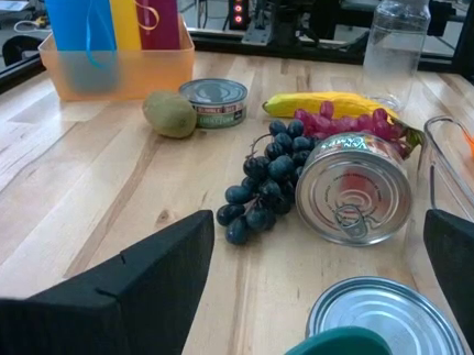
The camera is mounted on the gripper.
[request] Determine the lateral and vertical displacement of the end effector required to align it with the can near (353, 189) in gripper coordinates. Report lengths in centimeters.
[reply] In the tool frame, pointing the fingers straight at the can near (353, 189) calls for a shift of 3.4 cm right and 4.8 cm down.
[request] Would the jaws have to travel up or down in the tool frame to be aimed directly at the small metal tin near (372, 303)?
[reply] You'd move down.
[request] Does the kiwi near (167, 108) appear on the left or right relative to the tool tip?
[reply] I'd say left.
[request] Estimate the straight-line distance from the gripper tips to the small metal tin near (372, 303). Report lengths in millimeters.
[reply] Distance is 119 mm.
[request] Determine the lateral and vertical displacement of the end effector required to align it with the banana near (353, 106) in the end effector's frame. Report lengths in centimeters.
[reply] The gripper should go 7.1 cm right and 3.4 cm down.
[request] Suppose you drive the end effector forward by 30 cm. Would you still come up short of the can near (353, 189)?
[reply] no
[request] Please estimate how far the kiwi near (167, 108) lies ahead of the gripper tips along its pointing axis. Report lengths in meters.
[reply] It's 0.285 m.
